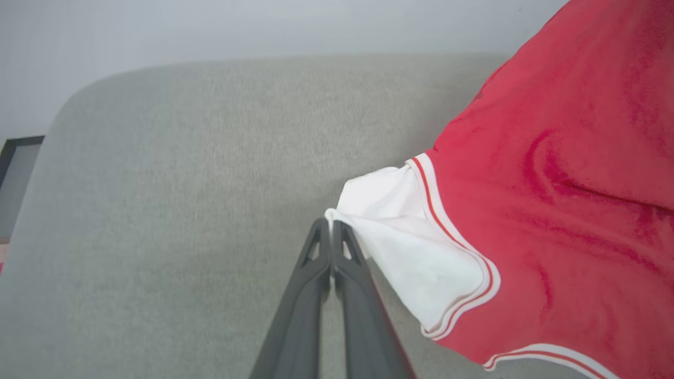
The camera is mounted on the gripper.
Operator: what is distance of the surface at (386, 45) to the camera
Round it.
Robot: 54 centimetres
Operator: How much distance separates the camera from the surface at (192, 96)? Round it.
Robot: 31 centimetres
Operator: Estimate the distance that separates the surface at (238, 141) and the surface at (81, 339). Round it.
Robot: 22 centimetres
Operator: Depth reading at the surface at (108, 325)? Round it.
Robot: 20 centimetres
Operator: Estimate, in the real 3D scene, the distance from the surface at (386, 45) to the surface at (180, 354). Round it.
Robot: 60 centimetres
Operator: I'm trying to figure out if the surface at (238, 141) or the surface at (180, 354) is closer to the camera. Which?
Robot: the surface at (180, 354)
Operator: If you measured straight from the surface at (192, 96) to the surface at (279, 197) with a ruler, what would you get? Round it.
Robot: 18 centimetres
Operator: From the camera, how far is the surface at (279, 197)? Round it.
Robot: 25 centimetres
